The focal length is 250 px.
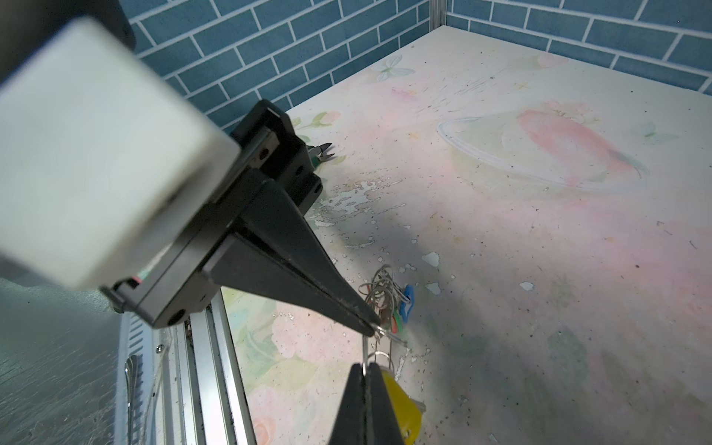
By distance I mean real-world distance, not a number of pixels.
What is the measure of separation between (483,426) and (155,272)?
255 millimetres

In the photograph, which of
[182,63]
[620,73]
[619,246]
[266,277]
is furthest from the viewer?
[182,63]

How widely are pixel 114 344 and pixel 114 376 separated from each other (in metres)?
0.044

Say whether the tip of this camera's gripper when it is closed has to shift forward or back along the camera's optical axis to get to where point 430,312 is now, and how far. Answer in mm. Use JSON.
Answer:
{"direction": "forward", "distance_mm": 176}

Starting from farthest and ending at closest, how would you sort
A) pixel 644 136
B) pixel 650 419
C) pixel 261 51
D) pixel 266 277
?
pixel 261 51 > pixel 644 136 > pixel 650 419 > pixel 266 277

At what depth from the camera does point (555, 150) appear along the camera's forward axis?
35.7 cm

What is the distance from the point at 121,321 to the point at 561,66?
0.811 m

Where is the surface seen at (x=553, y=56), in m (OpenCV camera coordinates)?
(0.364, -0.315, 0.479)

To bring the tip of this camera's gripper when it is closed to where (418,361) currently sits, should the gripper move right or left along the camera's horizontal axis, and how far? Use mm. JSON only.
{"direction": "right", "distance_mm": 56}

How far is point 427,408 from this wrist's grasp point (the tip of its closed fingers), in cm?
17.3

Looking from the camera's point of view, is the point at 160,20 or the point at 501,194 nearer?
the point at 501,194

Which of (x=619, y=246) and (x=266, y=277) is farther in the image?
(x=619, y=246)

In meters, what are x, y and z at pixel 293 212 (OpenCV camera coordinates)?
(-0.028, -0.008, 0.105)

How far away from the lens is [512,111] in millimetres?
420

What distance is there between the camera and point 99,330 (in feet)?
1.143

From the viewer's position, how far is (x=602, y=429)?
7.69 inches

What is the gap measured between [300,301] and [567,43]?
2.229ft

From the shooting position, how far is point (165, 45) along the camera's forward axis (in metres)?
0.459

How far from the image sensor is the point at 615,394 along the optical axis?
0.205 m

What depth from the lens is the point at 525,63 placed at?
487mm

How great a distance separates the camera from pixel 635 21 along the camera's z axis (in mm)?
398

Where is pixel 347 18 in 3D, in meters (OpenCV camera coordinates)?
(-0.034, -0.470, 0.589)

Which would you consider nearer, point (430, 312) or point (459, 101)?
point (430, 312)

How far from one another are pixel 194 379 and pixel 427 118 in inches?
19.63

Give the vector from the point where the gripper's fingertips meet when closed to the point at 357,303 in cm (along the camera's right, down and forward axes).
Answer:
(-0.1, -2.0, 2.0)

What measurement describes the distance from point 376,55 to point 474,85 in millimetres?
319

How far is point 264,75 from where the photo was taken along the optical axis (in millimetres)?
569
